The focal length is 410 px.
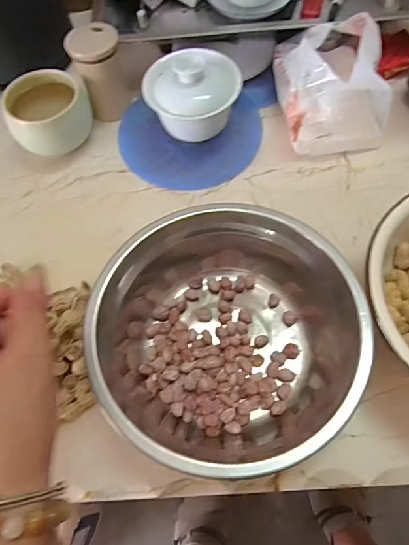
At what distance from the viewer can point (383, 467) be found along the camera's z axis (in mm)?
297

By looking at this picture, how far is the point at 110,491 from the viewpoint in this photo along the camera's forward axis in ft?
1.001

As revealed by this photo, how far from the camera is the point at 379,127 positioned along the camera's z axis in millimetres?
415

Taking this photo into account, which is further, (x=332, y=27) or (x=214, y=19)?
(x=214, y=19)

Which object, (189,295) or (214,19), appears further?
(214,19)

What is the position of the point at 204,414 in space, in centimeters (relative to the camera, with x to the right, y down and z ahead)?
(0.0, 10.4, 30.4)

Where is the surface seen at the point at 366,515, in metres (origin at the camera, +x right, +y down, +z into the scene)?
(0.257, 0.387, 0.659)

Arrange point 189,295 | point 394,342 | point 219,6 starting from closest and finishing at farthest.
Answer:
point 394,342 < point 189,295 < point 219,6

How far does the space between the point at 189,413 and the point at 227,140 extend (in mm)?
282

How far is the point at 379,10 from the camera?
0.479 m

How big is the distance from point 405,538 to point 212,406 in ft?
1.801

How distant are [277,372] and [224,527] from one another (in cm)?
44.9

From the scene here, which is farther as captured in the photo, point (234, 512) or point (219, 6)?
point (234, 512)

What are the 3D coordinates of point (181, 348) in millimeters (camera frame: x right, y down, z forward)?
(-18, 62, 335)

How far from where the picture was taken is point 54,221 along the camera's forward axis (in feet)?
1.341

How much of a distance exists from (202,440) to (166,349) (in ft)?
0.243

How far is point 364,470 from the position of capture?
0.298 meters

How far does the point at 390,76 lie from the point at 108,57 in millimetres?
315

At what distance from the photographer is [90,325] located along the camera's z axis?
29.0cm

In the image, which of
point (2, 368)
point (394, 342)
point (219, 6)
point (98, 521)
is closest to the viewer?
point (2, 368)

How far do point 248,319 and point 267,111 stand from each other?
0.812ft

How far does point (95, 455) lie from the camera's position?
31.6 centimetres

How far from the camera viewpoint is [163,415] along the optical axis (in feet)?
1.038
